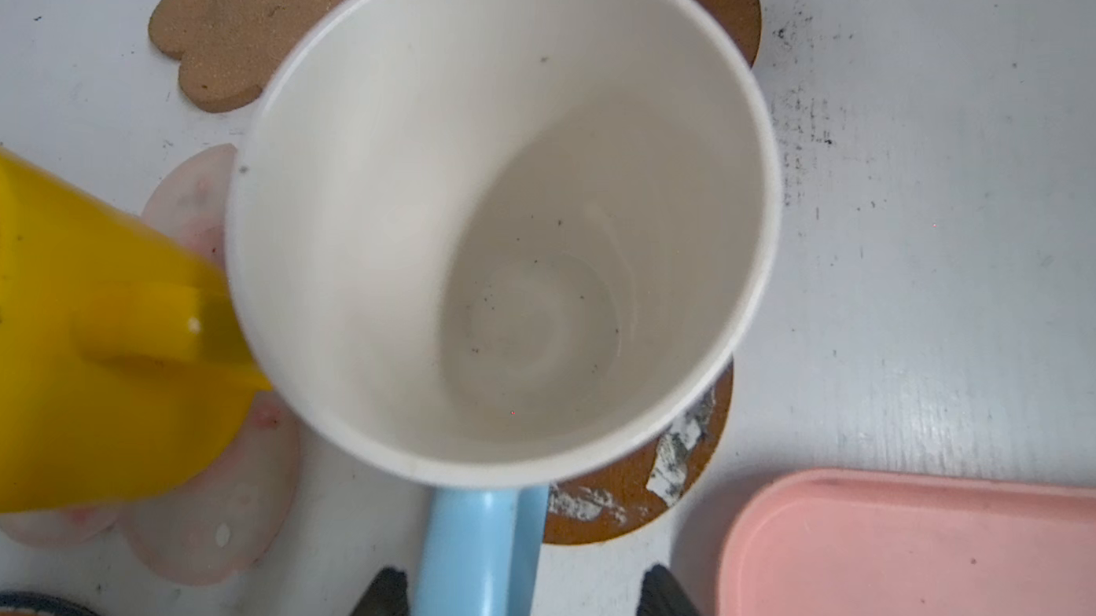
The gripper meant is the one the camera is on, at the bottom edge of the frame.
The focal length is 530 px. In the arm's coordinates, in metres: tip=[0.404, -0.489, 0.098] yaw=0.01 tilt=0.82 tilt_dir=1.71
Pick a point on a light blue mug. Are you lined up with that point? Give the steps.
Light blue mug: pixel (487, 85)
Where the gripper would land if lowered straight down: (518, 588)
Offset right in the image ≈ -0.003 m
Offset up in the image ≈ 0.086 m
Image right, in the arm's axes = (cos(yaw), sin(yaw)) = (cos(0.01), sin(0.01)) = (1.000, 0.010)
Image up, in the arm's axes = (-sin(yaw), cos(yaw)) = (-0.010, 1.000)
Move = offset right × image right + offset up × image up = -0.003 × (1.000, 0.010) + 0.086 × (-0.010, 1.000) = (-0.004, 0.086) m
Goal = tip + move = (0.404, -0.489) + (-0.004, 0.086) = (0.400, -0.403) m
Length of the move = √((-0.004)² + 0.086²) = 0.086 m
Lined up (within 0.02 m)? 0.086 ≥ 0.02, so no
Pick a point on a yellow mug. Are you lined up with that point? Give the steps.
Yellow mug: pixel (10, 360)
Where the gripper would land if lowered straight down: (518, 588)
Offset right in the image ≈ -0.096 m
Offset up in the image ≈ 0.038 m
Image right, in the arm's axes = (cos(yaw), sin(yaw)) = (cos(0.01), sin(0.01)) = (1.000, 0.010)
Image up, in the arm's axes = (-sin(yaw), cos(yaw)) = (-0.010, 1.000)
Move = offset right × image right + offset up × image up = -0.096 × (1.000, 0.010) + 0.038 × (-0.010, 1.000) = (-0.096, 0.037) m
Goal = tip + move = (0.404, -0.489) + (-0.096, 0.037) = (0.308, -0.452) m
Length of the move = √((-0.096)² + 0.037²) = 0.103 m
Lined up (within 0.02 m)? 0.103 ≥ 0.02, so no
